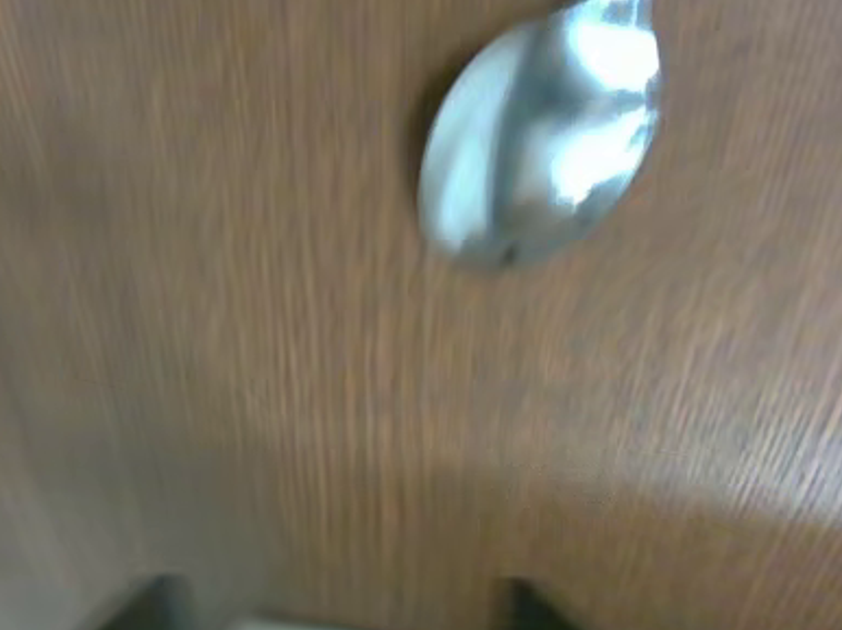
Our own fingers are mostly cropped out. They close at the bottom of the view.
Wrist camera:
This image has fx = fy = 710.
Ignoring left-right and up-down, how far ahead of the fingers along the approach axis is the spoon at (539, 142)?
Around 8.9 cm forward.
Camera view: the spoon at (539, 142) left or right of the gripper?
The answer is right.
